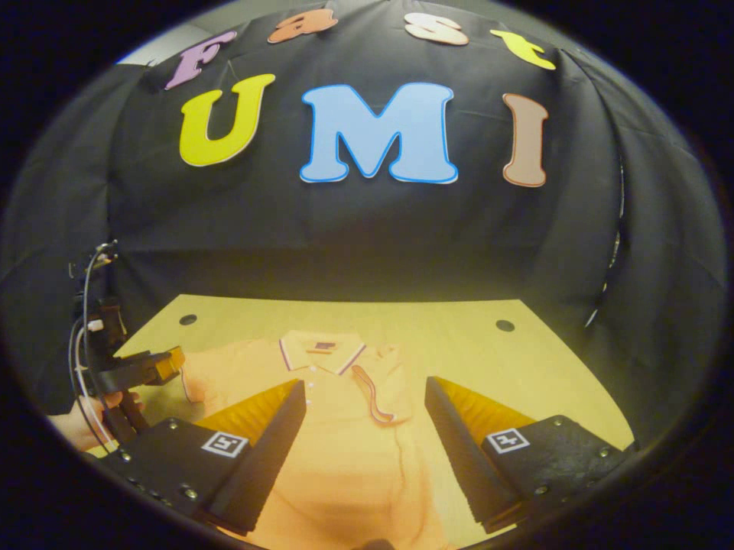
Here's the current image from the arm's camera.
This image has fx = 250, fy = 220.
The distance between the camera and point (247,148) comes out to 0.471 m.
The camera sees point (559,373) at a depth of 0.354 m.
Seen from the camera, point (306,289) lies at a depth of 0.620 m.
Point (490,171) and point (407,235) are 0.276 m apart.
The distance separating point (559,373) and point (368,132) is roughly 0.719 m.
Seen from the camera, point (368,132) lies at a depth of 0.454 m.
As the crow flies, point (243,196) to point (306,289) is 0.317 m.
